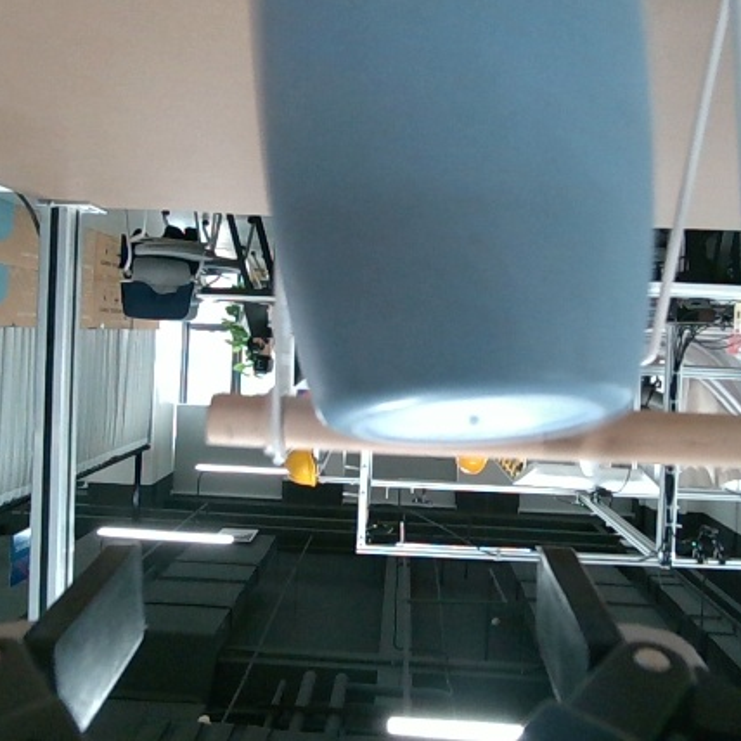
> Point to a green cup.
no green cup in this image
> How much should the claw move across and up or down to aim at the cup at (449,172) (cm)?
1.9 cm right, 8.9 cm up
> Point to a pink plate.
no pink plate in this image
